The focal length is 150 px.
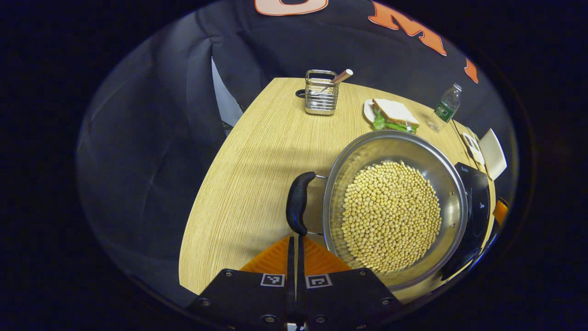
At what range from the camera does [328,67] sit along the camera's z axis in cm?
43.5

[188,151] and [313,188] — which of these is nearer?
[313,188]

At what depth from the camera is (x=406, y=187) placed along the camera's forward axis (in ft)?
0.657

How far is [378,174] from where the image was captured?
22.4 cm

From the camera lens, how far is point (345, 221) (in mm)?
187

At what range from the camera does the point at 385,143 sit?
20.7 cm

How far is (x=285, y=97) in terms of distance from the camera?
1.274ft

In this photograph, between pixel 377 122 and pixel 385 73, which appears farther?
pixel 385 73

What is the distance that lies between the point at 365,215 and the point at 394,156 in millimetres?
137

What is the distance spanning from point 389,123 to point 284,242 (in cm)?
33.3

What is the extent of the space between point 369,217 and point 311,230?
0.090 meters

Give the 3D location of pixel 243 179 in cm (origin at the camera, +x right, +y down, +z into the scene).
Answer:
(-8.7, 2.3, 23.9)

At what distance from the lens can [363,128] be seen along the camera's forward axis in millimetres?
304

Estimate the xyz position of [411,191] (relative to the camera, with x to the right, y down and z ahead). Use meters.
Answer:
(0.209, 0.050, 0.191)

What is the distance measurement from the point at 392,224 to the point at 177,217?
0.682 metres

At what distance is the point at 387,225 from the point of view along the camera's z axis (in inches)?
6.72

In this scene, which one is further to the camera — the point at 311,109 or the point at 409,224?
the point at 311,109

